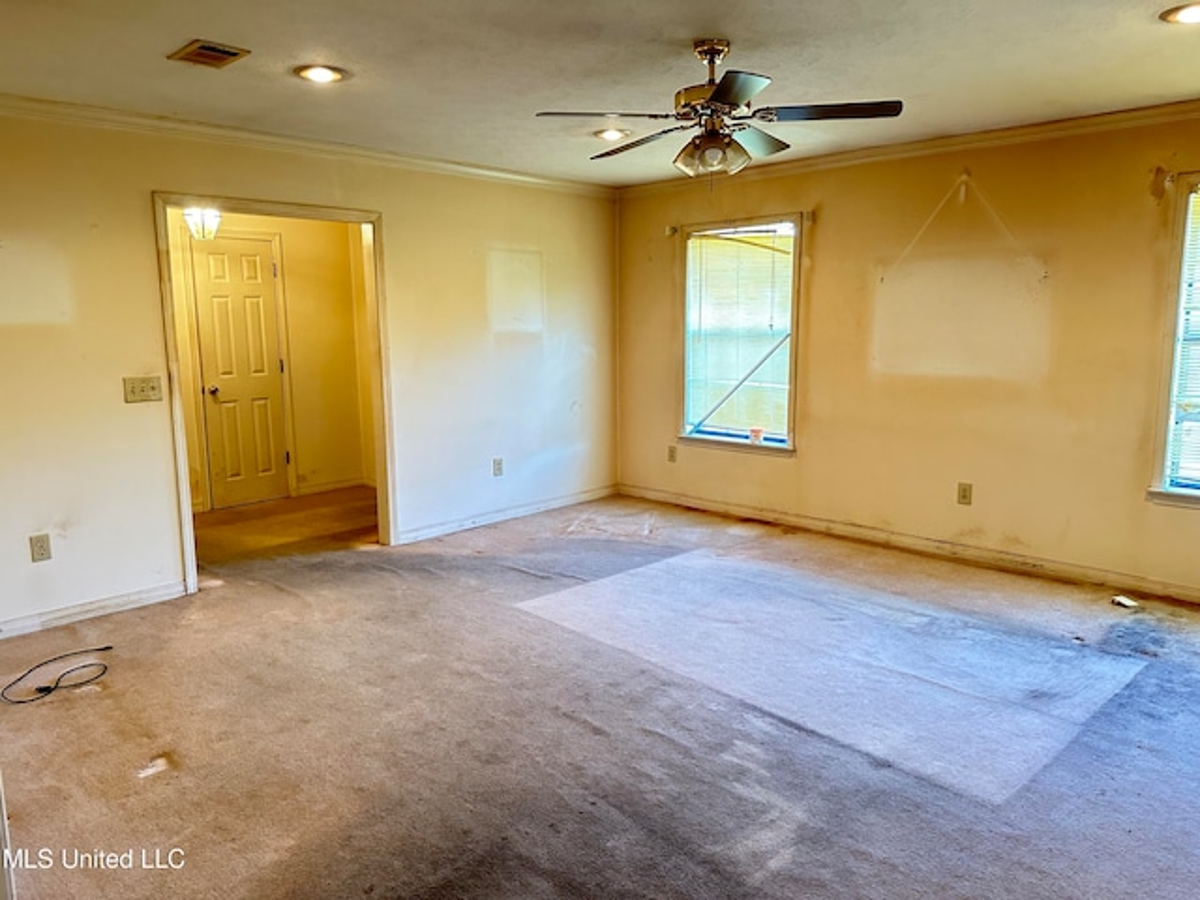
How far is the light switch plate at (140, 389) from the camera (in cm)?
391.6
